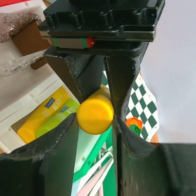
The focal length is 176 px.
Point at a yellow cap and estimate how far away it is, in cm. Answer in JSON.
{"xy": [95, 115], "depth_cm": 13.2}
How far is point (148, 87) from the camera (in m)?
0.685
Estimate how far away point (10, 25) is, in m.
0.248
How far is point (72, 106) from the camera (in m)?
0.333
